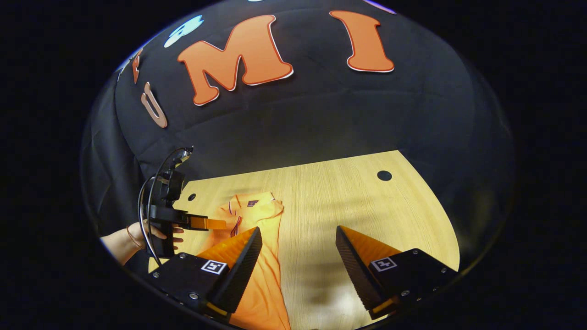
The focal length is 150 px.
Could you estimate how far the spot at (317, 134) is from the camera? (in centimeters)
Looks like 47.7 centimeters.

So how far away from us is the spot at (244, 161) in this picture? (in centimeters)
It's roughly 58.2 centimeters from the lens.

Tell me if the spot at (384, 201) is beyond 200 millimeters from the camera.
yes

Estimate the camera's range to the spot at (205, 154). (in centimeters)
56.1 centimeters, roughly.

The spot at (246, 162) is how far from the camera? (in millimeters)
Close to 589 millimeters.

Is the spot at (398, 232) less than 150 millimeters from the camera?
no

